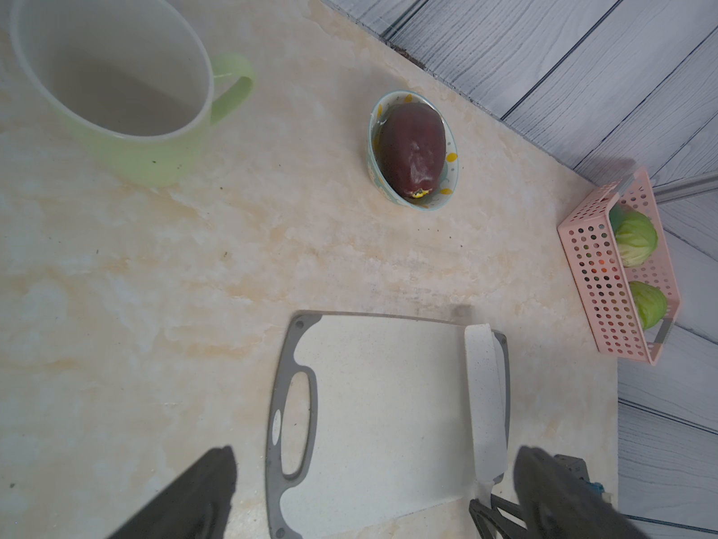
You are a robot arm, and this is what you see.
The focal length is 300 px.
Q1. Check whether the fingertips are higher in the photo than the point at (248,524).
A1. Yes

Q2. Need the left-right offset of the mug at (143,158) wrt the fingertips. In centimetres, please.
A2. Left: 13.0 centimetres

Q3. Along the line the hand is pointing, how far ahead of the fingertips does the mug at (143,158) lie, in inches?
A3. 5.0 inches

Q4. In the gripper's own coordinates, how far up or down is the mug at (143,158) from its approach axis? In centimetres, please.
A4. Up: 6.8 centimetres

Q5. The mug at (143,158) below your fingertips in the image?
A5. No

